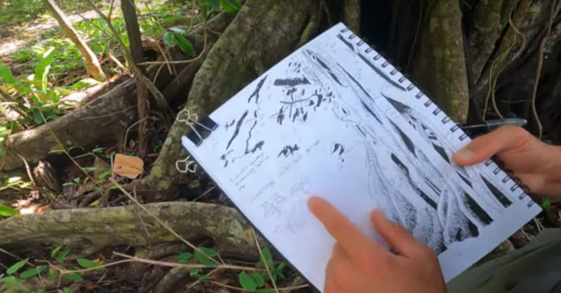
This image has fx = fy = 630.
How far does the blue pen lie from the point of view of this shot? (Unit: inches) 21.3 inches.
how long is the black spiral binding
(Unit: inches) 8.1 inches.
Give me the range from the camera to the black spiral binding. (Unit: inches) 20.1 inches.
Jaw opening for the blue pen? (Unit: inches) 0.3 inches.
